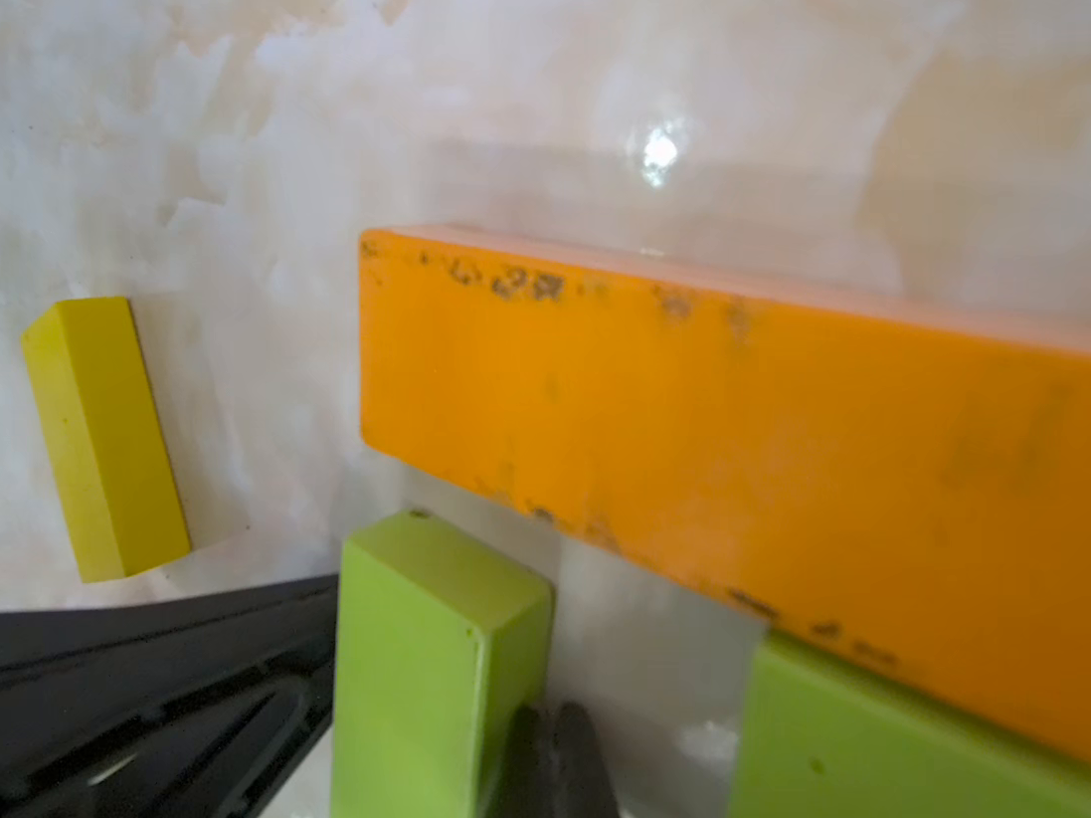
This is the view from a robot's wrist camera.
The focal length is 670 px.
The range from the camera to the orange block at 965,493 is five centimetres.
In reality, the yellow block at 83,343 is three centimetres wide.
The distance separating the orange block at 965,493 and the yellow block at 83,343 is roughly seventeen centimetres.
